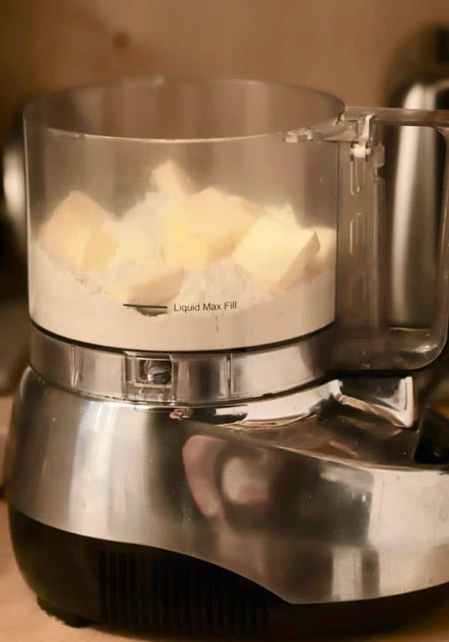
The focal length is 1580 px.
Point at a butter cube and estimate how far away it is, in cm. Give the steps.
Pixel: (206, 227)
Edges: (162, 250), (253, 203)
Size in pixels = √((253 − 162)² + (250 − 203)²) = 102 px
Physical size ≈ 4.7 cm
Depth = focal length × physical size ÷ size in pixels = 1580 × 4.7 ÷ 102 = 72.8 cm
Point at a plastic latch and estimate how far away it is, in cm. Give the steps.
Pixel: (148, 371)
Edges: (126, 366), (172, 377)
Size in pixels = √((172 − 126)² + (377 − 366)²) = 47 px
Physical size ≈ 2.2 cm
Depth = focal length × physical size ÷ size in pixels = 1580 × 2.2 ÷ 47 = 74.0 cm
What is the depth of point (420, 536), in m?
0.740
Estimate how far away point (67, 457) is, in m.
0.743
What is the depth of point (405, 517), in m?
0.738
